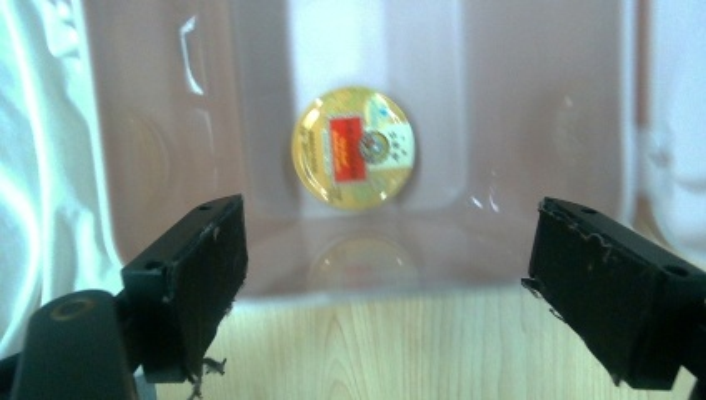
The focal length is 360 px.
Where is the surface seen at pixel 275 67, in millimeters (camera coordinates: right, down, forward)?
(-47, -81, 223)

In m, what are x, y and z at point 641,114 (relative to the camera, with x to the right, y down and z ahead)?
(0.184, -0.054, 0.228)

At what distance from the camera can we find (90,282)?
0.823ft

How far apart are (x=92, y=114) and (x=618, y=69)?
1.084 ft

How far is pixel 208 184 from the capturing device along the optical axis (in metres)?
0.232

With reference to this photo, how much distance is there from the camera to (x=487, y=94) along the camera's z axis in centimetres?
22.6

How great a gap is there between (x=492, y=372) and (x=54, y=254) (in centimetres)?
30.5

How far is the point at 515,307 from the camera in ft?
0.797

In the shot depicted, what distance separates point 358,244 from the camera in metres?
0.237

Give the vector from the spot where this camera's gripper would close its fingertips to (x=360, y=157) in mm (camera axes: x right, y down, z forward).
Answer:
(-4, -32, 103)

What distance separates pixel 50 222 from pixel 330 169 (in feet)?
0.610

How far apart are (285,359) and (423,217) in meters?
0.134

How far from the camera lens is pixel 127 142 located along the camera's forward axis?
0.748 feet

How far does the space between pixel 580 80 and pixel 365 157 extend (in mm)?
144

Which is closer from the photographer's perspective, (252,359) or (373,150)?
(373,150)

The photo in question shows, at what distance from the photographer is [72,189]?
0.231m

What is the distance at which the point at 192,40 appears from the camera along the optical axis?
0.722 feet

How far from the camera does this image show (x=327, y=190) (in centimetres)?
21.9

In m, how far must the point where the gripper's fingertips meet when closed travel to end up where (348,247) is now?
0.127

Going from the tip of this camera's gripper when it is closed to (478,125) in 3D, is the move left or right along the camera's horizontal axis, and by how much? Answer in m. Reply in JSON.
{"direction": "right", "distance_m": 0.071}

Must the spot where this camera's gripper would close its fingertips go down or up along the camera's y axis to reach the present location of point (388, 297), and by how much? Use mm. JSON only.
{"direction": "down", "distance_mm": 59}

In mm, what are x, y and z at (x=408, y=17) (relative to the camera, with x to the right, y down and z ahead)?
(34, -111, 219)
